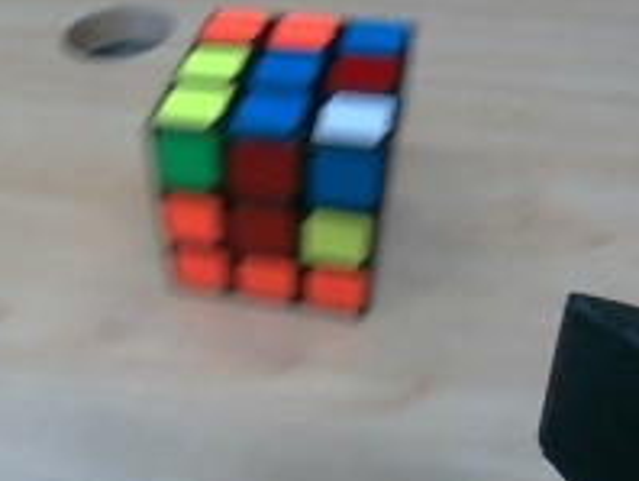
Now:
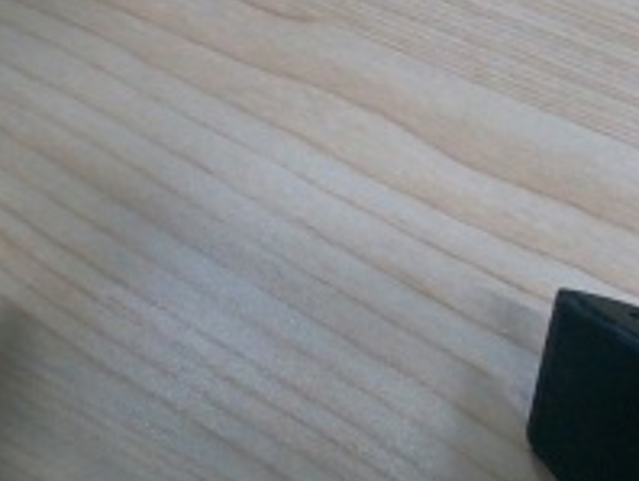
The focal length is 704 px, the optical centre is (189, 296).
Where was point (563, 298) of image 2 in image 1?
on the gripper
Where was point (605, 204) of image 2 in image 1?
out of view
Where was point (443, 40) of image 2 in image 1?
out of view
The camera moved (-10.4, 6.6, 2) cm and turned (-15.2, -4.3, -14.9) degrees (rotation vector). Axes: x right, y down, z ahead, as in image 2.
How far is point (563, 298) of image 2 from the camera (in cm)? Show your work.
Match in image 1: it moves with the camera, so can't triangulate
Estimated depth ≈ 8.4 cm
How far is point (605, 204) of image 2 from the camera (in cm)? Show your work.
Match in image 1: out of view, so can't triangulate
Estimated depth ≈ 12.0 cm
